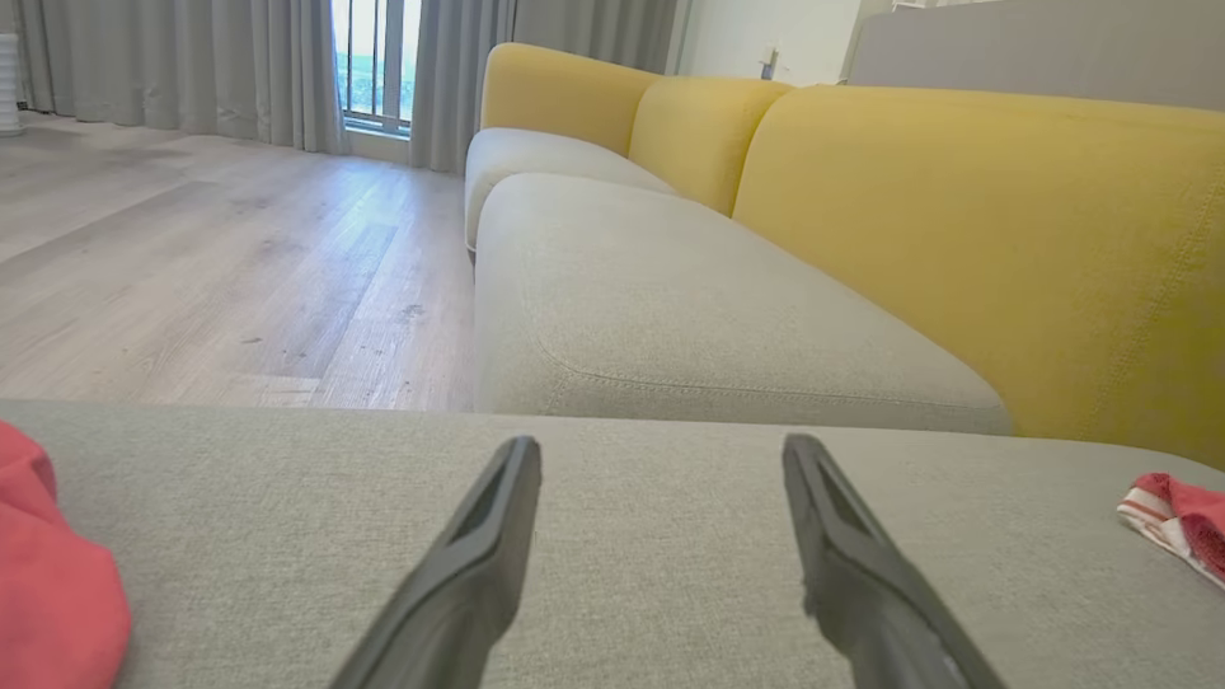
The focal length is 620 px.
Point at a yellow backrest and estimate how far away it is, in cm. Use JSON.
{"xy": [1106, 243], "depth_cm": 66.0}
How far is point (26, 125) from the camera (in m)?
2.414
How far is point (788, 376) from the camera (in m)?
0.600
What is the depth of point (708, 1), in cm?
276.6
